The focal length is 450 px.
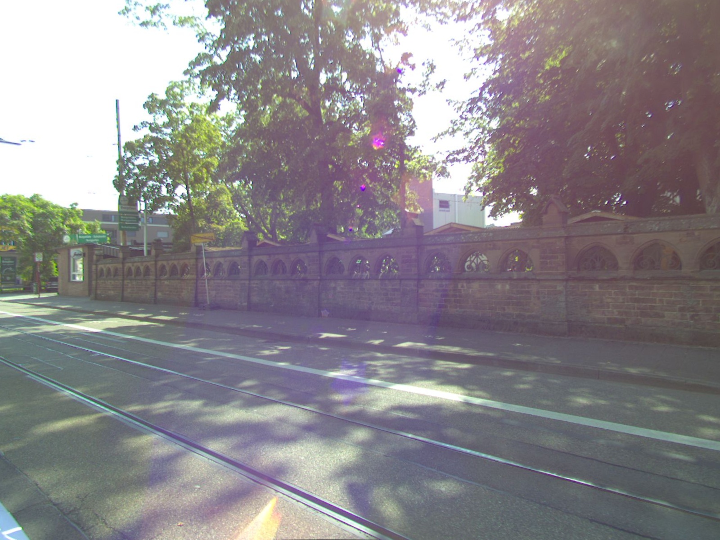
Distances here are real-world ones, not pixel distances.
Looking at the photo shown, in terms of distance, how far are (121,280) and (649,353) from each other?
22586 mm

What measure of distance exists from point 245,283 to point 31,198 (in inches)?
1481

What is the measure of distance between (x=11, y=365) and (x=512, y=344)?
29.8 feet

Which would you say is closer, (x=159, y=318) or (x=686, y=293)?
(x=686, y=293)

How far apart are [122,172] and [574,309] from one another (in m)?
20.5

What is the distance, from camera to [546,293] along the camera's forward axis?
31.8ft

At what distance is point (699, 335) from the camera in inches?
322

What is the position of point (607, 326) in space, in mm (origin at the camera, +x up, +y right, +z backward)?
(-1060, 4761, -9014)

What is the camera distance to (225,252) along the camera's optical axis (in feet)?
67.2

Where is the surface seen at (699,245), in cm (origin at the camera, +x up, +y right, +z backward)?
(41, 590, -822)

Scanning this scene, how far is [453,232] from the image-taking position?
36.7ft

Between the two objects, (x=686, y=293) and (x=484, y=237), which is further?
(x=484, y=237)

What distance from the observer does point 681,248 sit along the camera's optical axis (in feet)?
27.5

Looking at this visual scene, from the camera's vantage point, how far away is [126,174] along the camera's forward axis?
2152cm

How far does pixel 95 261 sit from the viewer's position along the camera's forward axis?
2468cm

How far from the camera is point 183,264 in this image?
61.9 feet

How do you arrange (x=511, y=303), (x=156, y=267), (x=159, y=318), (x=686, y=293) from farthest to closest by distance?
(x=156, y=267) → (x=159, y=318) → (x=511, y=303) → (x=686, y=293)

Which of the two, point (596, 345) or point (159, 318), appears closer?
point (596, 345)

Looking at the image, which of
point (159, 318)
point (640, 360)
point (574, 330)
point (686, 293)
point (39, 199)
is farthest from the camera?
point (39, 199)

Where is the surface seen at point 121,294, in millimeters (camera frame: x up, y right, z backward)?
(-1206, -12321, -22438)

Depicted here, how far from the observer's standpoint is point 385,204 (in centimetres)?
2053

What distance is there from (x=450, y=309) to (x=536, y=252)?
7.79 feet

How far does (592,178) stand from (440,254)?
18.8 feet
